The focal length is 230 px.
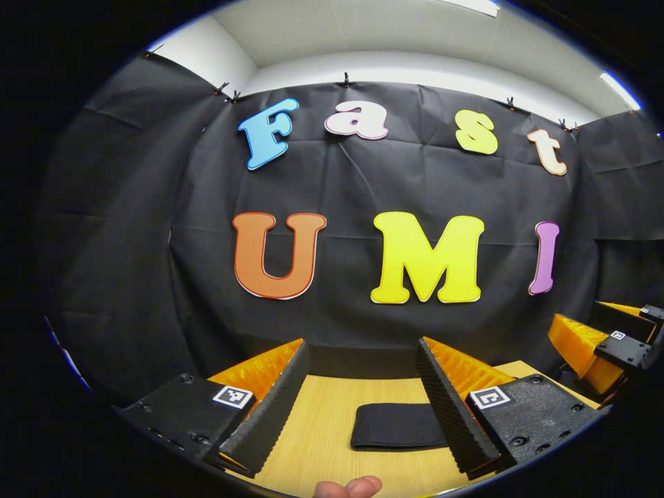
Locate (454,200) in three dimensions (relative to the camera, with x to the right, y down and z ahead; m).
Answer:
(0.363, -0.170, 0.580)

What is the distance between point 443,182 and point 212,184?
31.50 inches

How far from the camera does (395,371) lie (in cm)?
60.2

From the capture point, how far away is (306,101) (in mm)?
694

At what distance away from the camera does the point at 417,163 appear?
608mm

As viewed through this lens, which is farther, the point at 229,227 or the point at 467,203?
the point at 229,227

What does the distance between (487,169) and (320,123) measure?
2.006 feet

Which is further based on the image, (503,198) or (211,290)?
(211,290)

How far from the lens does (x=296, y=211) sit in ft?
2.22

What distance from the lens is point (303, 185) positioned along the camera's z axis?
681 mm

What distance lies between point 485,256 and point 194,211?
1006mm

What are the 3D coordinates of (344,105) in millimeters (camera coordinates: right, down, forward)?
(17, -605, 662)

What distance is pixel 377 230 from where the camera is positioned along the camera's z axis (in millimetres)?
619

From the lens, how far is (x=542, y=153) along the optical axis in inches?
19.92

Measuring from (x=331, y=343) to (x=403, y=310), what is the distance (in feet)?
0.81

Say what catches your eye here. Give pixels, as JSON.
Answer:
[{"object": "wooden table", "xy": [321, 436]}]

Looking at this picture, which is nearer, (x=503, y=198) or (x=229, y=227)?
(x=503, y=198)

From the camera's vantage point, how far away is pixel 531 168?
52.6 centimetres
